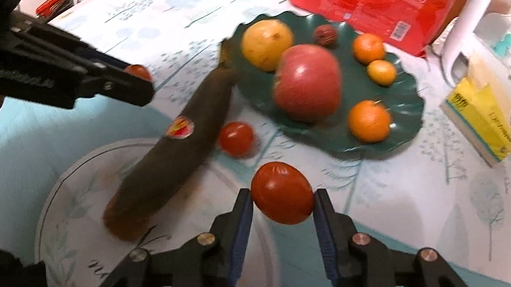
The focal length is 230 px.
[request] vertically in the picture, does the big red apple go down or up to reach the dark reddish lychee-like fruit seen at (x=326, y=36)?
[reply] Up.
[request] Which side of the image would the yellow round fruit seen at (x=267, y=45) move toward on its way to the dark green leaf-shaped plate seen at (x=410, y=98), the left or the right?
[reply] Right.
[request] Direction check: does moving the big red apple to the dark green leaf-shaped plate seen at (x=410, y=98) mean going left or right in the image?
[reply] Right.
